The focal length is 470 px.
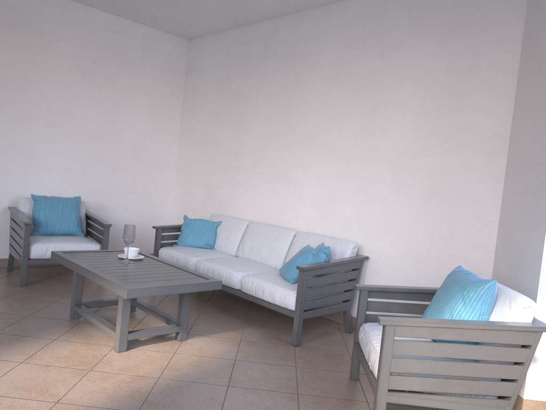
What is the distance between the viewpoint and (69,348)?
3.01m

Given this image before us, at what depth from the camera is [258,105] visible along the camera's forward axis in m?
5.11

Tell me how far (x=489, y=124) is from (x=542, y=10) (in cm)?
76

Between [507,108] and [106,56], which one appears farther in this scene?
[106,56]

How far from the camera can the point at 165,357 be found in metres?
3.02

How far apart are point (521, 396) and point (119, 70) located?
5.06 meters

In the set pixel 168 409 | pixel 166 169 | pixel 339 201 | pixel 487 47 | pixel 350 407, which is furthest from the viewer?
pixel 166 169

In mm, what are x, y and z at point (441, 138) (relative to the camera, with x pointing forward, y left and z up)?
(3589, -1281, 508)

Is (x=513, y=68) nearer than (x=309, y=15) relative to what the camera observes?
Yes

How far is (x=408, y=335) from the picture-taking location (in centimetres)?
223

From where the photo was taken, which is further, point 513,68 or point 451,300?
point 513,68

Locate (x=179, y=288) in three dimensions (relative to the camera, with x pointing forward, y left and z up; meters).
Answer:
(3.02, 0.59, -0.53)

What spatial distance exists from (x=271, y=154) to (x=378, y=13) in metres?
1.70

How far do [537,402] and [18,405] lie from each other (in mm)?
2779

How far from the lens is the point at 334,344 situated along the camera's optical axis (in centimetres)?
363

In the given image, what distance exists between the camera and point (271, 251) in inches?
175

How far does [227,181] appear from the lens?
5.45 meters

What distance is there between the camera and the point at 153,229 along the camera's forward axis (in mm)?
6089

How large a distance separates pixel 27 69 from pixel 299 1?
2864mm

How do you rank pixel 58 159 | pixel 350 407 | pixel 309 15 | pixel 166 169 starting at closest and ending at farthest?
pixel 350 407 < pixel 309 15 < pixel 58 159 < pixel 166 169

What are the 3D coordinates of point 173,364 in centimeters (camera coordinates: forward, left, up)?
(293, 62, -99)

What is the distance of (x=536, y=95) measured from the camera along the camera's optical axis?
2.94 metres

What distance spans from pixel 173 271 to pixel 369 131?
2.02 metres
